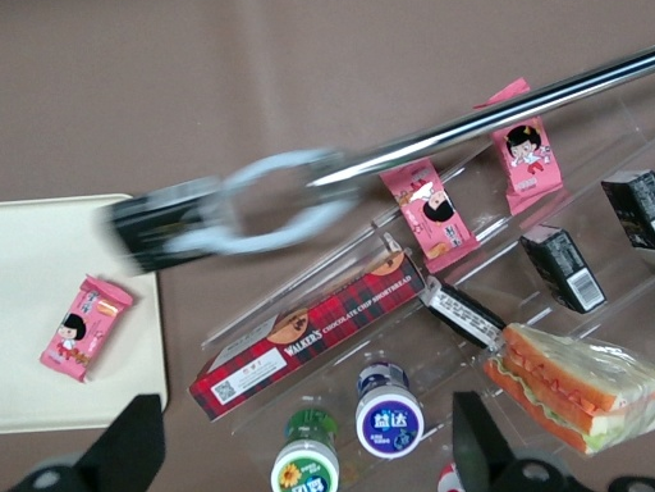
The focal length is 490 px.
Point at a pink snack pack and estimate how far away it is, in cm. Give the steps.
Pixel: (83, 332)
Opposite edges: (62, 372), (112, 284)
Span in pixels = √((112 − 62)² + (372 − 284)²) = 101 px
Real span ≈ 11.1 cm
Distance = focal length × real span / span in pixels = 490 × 11.1 / 101 = 53.9 cm
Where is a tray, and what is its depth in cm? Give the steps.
Pixel: (9, 264)
Opposite edges: (34, 201), (49, 429)
Span in pixels = √((49 − 34)² + (429 − 201)²) = 228 px
Real span ≈ 26.9 cm
Distance = focal length × real span / span in pixels = 490 × 26.9 / 228 = 57.8 cm
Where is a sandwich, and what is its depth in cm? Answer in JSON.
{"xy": [589, 392], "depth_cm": 31.0}
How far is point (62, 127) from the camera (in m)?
0.554
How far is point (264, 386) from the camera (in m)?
0.458
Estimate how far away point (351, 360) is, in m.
0.534
